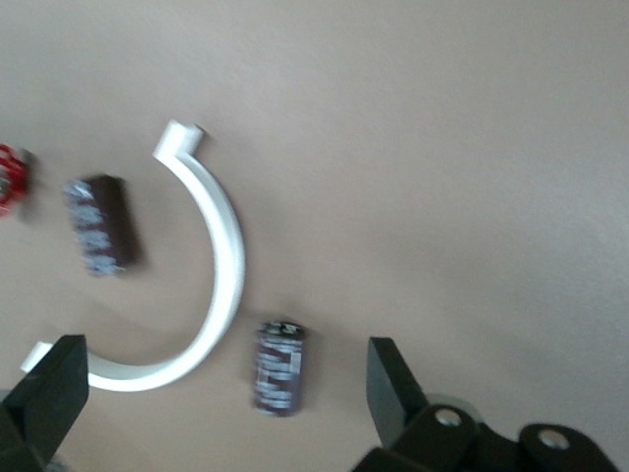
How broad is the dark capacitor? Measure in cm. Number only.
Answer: 2.7
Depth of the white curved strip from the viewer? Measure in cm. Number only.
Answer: 27.6
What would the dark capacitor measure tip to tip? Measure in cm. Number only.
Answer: 5.2
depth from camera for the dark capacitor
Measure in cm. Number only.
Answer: 26.8
